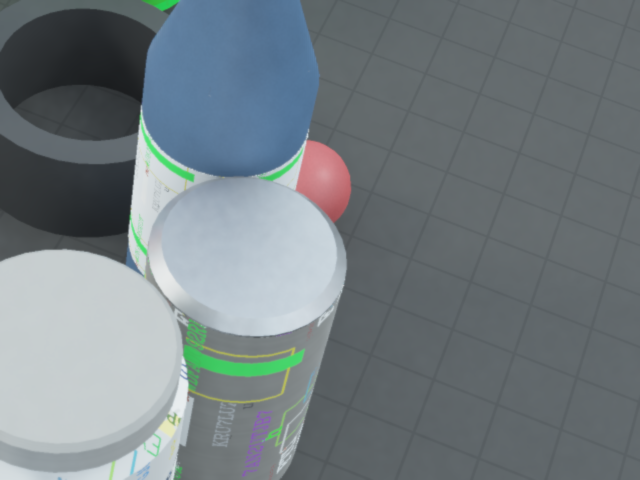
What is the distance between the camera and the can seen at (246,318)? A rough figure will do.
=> about 0.48 metres
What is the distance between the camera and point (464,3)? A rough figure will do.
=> about 0.77 metres
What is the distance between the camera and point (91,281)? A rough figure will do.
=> about 0.46 metres
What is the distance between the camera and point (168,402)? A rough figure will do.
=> about 0.44 metres
